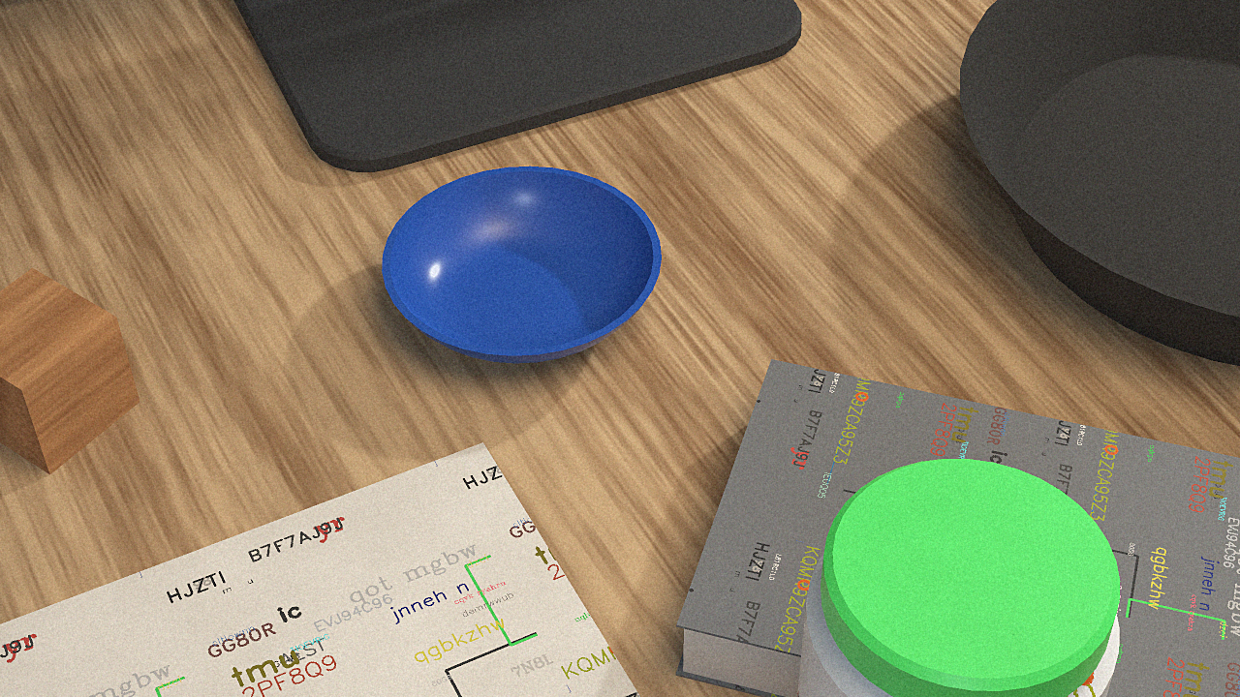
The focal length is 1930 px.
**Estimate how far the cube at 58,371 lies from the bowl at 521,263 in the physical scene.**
Around 177 mm.

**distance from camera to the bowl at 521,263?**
Around 729 mm.

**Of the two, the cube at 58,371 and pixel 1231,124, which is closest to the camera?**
The cube at 58,371.

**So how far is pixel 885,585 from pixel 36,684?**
Around 295 mm.

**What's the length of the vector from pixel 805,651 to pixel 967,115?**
Around 316 mm.

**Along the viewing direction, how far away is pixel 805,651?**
Around 464 mm.

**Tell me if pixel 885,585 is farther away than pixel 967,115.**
Nope.

